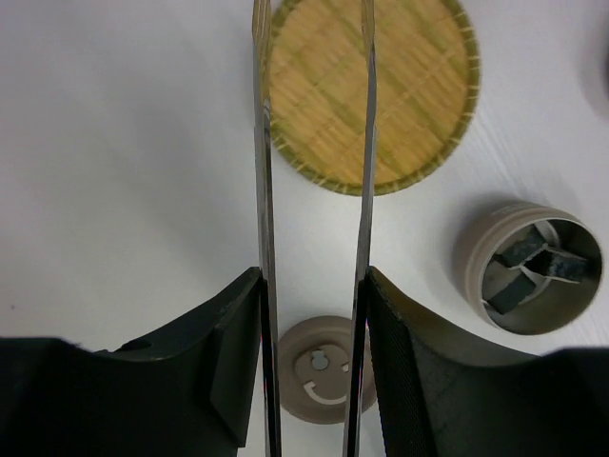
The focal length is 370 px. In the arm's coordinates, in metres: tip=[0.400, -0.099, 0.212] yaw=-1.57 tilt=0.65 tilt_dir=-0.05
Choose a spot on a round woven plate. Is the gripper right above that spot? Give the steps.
Round woven plate: pixel (428, 61)
Spot straight below the gripper: (306, 204)
Error right in the picture ≈ 0.100 m
Error up in the picture ≈ 0.118 m
Picture right, in the arm's axes = (cos(yaw), sin(yaw)) = (cos(-1.57), sin(-1.57)) = (0.001, -1.000)
Picture up, in the arm's axes = (-sin(yaw), cos(yaw)) = (1.000, 0.001)
Move = error right × picture right + error up × picture up = 0.100 × (0.001, -1.000) + 0.118 × (1.000, 0.001) = (0.118, -0.100) m
Target = tip + move = (0.400, -0.099) + (0.118, -0.100) = (0.518, -0.199) m
Length of the move = √(0.118² + (-0.100)²) = 0.155 m
Lined up (within 0.02 m)? 0.155 ≥ 0.02, so no
